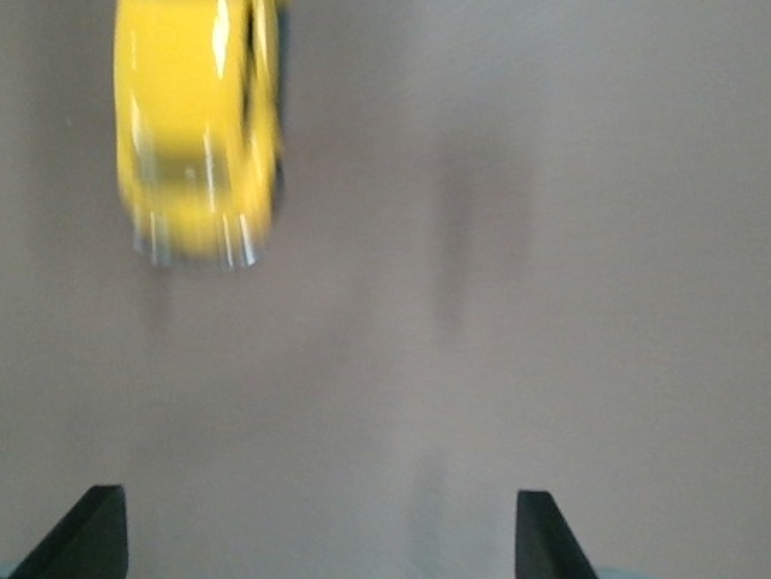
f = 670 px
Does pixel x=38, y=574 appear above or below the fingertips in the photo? below
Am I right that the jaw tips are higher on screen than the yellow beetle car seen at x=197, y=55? no
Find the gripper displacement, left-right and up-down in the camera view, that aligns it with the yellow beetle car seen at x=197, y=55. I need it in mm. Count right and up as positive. -30, +109
